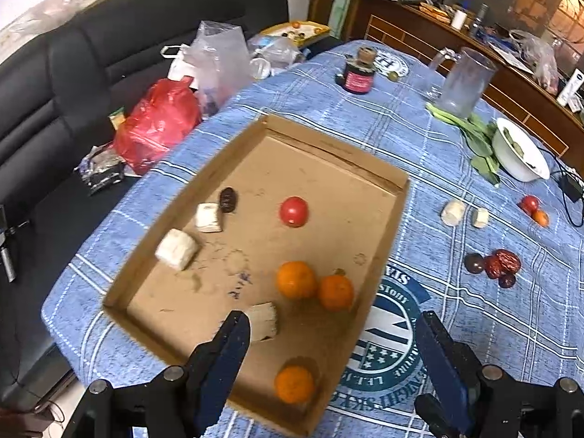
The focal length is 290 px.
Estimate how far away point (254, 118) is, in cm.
36.8
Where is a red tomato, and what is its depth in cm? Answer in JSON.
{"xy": [294, 210], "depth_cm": 28.1}
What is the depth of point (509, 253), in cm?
33.0
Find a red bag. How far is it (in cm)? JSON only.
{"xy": [168, 112], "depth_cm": 56.7}
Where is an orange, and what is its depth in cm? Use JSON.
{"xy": [296, 279], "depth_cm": 24.1}
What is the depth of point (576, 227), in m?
0.451
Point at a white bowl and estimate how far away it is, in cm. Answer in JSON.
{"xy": [528, 168], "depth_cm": 40.6}
